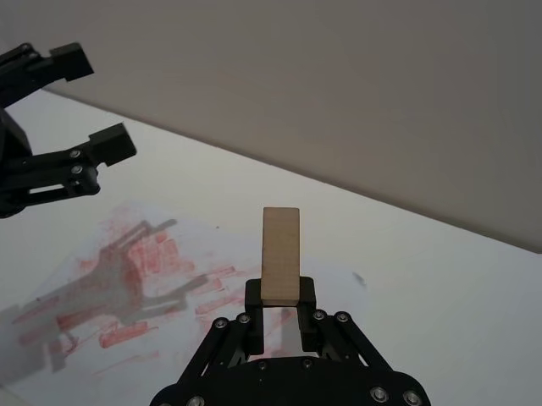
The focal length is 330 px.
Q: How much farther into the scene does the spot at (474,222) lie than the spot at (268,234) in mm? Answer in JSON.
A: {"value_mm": 190}
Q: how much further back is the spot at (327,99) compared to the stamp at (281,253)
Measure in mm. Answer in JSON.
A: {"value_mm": 182}
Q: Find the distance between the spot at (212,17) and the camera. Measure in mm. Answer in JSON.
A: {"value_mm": 328}
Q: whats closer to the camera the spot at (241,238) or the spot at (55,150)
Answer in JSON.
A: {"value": "spot at (241,238)"}
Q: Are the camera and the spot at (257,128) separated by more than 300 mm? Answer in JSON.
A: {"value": true}
